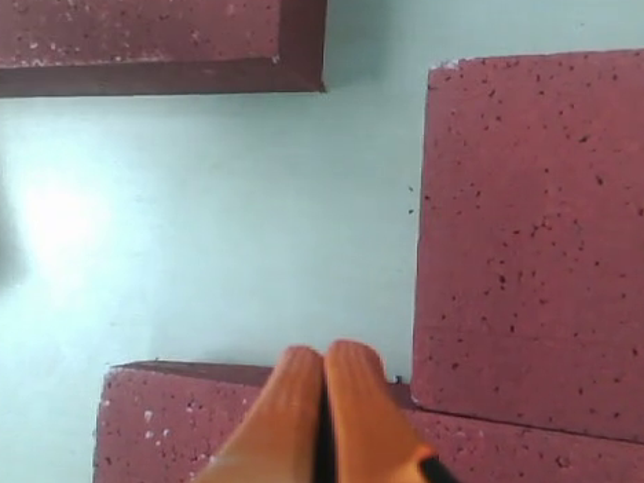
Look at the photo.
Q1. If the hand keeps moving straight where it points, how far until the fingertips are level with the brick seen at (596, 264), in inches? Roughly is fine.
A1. About 3 in.

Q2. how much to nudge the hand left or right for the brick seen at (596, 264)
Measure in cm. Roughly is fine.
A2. Right by 8 cm.

